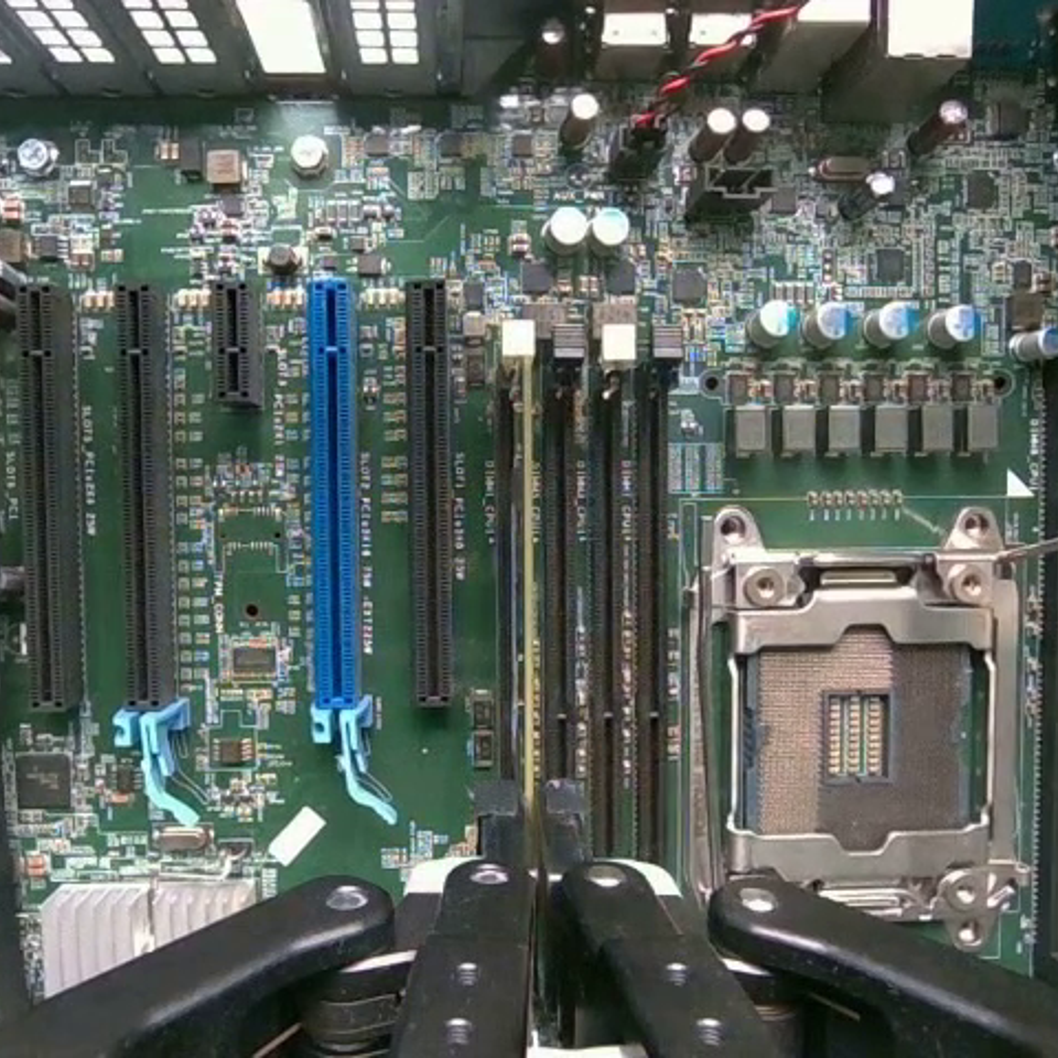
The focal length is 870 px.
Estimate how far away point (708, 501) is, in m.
0.20
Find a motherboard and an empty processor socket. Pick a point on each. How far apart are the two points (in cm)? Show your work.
Motherboard: at (261, 549), depth ≈ 19.4 cm
Empty processor socket: at (865, 706), depth ≈ 19.7 cm
Difference in the image plane ≈ 14.1 cm
Depth difference = 19.7 - 19.4 = 0.3 cm
Distance = √(difference in the image plane² + depth difference²) = √(14.1² + 0.3²) = 14.1 cm
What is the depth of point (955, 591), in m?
0.19
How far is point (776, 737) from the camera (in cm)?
19.6
